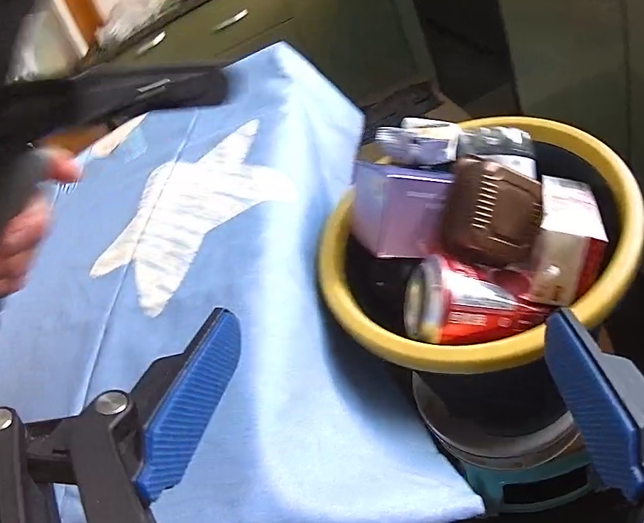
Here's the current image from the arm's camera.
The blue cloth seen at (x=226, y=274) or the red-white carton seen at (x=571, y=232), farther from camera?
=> I think the blue cloth.
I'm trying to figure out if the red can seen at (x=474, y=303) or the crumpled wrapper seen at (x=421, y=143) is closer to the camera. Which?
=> the red can
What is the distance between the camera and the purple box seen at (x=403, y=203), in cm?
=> Maybe 27.3cm.
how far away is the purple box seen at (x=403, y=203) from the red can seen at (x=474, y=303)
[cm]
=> Best guess: 7.9cm.
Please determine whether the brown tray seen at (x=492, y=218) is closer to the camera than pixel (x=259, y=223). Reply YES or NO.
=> YES
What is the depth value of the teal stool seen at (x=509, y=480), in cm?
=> About 50.5cm from the camera.
